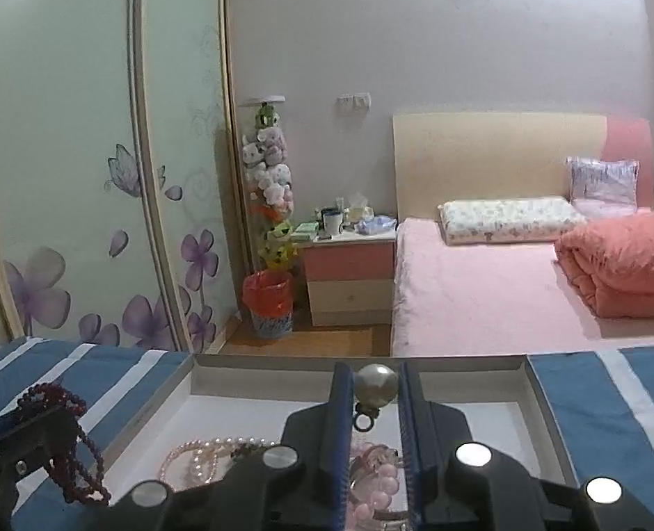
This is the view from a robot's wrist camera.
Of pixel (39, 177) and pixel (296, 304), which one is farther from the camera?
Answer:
pixel (296, 304)
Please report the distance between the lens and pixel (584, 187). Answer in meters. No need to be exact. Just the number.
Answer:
1.9
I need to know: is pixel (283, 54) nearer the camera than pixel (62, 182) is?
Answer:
nope
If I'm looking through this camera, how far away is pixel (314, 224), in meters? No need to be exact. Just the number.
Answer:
2.2
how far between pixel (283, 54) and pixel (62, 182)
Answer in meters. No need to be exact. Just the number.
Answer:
1.5
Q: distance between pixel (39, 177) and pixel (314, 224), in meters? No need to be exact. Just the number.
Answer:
1.4
